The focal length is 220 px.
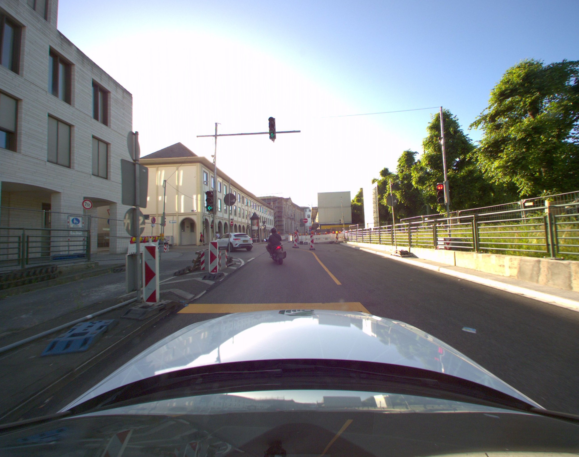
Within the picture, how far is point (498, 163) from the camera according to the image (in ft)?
37.2

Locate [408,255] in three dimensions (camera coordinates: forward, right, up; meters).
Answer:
(10.89, 5.76, -1.40)

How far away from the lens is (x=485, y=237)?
8120 mm

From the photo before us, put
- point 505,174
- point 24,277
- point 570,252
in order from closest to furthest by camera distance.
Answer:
1. point 570,252
2. point 24,277
3. point 505,174

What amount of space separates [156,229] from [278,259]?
2619 cm

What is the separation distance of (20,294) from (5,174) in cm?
825

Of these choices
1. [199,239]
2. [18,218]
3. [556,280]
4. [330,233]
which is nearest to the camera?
[556,280]

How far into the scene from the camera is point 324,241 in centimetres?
3011

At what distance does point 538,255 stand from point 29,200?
2333cm

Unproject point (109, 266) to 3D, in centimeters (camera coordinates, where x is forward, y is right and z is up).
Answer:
(868, -737, -155)

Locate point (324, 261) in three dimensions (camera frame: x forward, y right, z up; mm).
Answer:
(10459, 1494, -1622)

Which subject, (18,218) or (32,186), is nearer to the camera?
(32,186)

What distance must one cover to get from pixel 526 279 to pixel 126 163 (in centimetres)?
953

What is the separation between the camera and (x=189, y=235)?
3231 cm

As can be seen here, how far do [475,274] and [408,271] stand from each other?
6.05ft

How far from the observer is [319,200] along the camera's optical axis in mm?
39996

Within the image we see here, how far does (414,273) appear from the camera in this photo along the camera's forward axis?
23.4 ft

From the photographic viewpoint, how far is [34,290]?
583 centimetres

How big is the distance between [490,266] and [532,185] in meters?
9.11

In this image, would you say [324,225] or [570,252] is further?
[324,225]

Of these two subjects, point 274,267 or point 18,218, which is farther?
point 18,218

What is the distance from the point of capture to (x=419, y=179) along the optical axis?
1853 cm

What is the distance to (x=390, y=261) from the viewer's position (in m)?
10.1
